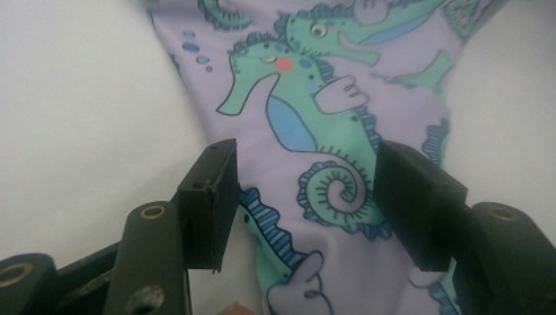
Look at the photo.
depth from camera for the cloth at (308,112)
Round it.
12 cm

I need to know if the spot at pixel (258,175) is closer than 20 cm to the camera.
yes

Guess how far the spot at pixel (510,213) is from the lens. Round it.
6 cm

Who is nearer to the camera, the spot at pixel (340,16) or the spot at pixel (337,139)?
the spot at pixel (337,139)

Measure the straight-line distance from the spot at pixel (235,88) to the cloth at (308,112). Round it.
3 cm

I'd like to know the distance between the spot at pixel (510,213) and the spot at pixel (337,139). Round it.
6 cm

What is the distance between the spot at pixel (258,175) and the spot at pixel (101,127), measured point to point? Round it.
8 cm

